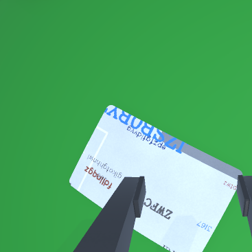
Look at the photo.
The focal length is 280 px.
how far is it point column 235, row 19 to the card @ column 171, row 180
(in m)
0.100
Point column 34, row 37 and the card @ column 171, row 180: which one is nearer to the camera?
card @ column 171, row 180
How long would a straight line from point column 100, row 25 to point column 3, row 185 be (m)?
0.131
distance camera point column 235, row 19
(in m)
0.145
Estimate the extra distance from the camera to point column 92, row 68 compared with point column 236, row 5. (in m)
0.029
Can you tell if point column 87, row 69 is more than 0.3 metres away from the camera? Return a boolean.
False
